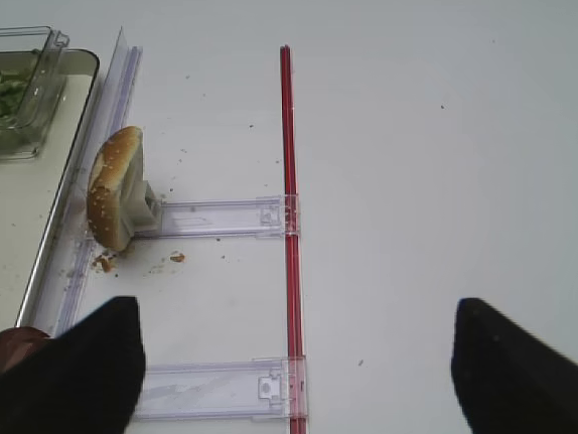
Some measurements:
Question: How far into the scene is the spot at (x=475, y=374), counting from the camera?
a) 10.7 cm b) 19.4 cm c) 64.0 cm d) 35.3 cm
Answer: a

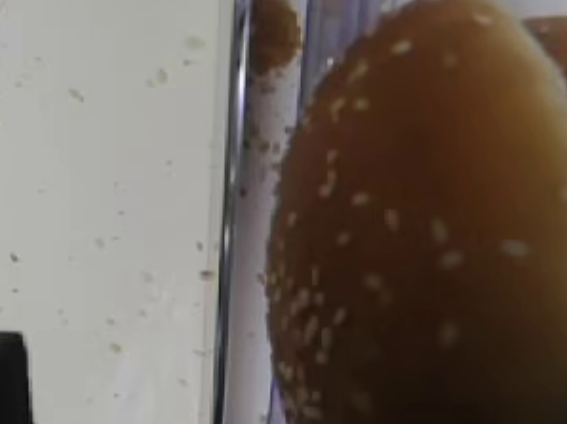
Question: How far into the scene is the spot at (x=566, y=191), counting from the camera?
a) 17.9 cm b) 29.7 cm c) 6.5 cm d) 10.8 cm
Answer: d

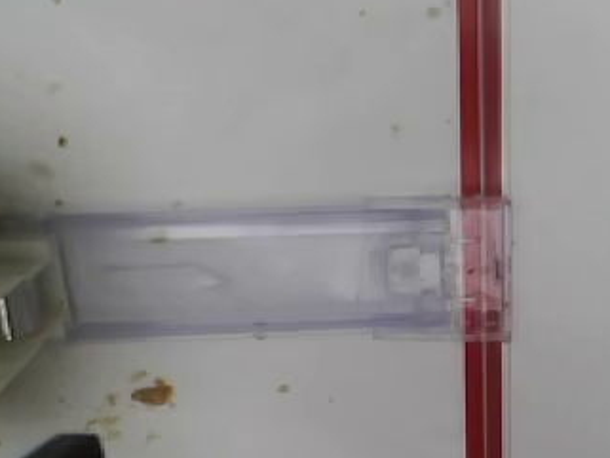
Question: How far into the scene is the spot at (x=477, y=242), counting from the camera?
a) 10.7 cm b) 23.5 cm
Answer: b

